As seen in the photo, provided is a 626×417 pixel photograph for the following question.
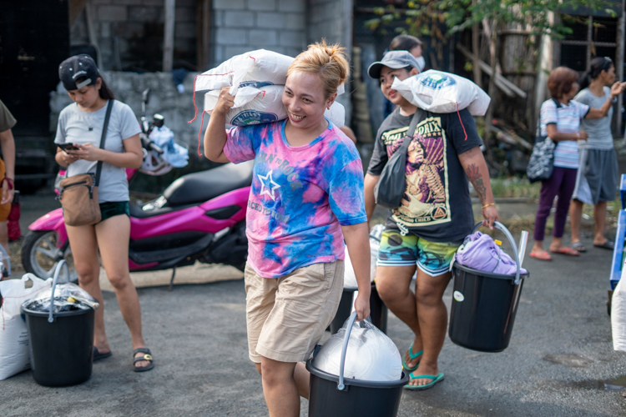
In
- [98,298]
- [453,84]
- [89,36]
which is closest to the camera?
[453,84]

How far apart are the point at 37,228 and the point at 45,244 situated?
302 millimetres

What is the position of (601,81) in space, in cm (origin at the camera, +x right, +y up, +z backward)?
(322, 142, -651)

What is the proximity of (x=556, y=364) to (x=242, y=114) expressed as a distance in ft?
9.05

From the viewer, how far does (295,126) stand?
2408 mm

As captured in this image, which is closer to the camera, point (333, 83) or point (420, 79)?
point (333, 83)

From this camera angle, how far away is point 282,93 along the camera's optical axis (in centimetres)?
242

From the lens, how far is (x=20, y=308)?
11.5 feet

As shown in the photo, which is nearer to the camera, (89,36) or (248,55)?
(248,55)

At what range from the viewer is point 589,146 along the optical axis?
260 inches

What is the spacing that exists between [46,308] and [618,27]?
1218 cm

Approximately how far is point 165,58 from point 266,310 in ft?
26.4

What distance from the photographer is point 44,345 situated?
3.31 m

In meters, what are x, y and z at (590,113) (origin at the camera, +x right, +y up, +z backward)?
(3.03, 1.03, -6.37)

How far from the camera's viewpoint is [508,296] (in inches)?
122

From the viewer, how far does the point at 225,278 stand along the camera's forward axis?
5777 mm

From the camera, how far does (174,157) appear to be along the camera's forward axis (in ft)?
16.2

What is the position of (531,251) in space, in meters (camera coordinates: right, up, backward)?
(2.52, -0.50, -6.72)

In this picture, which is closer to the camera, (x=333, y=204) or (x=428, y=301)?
(x=333, y=204)

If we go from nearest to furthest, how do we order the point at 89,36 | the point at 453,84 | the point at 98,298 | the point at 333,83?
the point at 333,83 → the point at 453,84 → the point at 98,298 → the point at 89,36

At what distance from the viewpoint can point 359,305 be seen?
240 cm

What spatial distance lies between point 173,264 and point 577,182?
447 centimetres

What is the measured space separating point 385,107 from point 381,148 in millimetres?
3426
